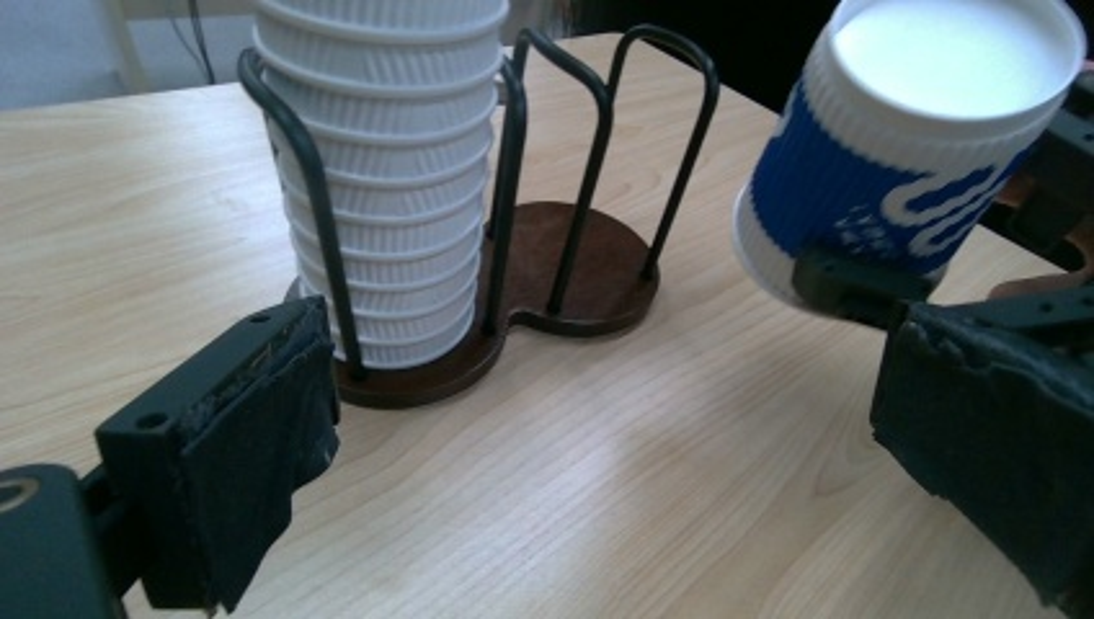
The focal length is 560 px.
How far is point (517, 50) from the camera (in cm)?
23.0
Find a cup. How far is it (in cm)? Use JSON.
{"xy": [927, 94], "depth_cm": 14.2}
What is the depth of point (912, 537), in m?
0.239
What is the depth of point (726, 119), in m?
0.528
